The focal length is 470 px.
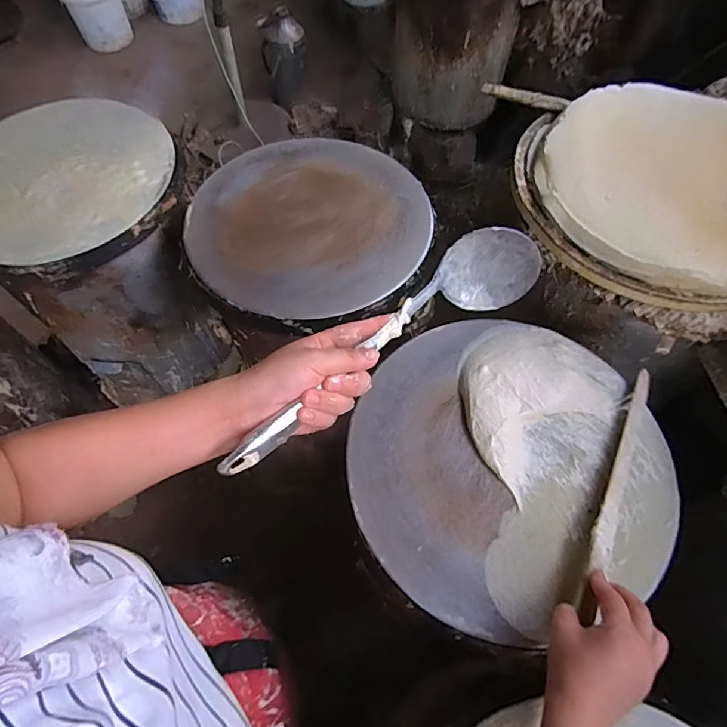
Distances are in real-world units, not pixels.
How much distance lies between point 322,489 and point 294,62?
5.863ft

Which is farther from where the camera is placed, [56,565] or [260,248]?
[260,248]

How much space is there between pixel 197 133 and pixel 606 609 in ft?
7.217

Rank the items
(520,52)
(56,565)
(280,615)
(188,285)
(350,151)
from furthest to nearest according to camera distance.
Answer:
(520,52)
(280,615)
(188,285)
(350,151)
(56,565)

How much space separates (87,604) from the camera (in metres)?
0.238

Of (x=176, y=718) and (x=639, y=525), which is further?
(x=639, y=525)

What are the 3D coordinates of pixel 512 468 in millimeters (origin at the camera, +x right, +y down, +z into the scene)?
(165, 116, 526)

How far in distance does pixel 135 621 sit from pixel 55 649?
0.082 m

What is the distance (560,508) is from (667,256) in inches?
12.61

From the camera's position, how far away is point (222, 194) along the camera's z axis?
754mm

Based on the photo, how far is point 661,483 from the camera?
539 mm

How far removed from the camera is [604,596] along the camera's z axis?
0.420 m

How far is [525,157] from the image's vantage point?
677mm

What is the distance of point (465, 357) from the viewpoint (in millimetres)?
601

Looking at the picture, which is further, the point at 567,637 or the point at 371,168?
the point at 371,168

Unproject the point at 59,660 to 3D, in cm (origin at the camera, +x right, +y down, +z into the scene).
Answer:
(-13.3, 13.0, 20.8)

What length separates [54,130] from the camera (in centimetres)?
80.6

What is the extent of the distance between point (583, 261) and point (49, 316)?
0.860 meters

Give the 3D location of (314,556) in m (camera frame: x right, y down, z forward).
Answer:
(-0.140, 0.555, 1.362)

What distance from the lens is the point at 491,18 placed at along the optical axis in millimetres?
1285

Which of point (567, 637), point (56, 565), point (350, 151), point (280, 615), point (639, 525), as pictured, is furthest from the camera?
point (280, 615)

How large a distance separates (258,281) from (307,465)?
2.903 feet

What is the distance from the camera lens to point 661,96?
70.1 cm
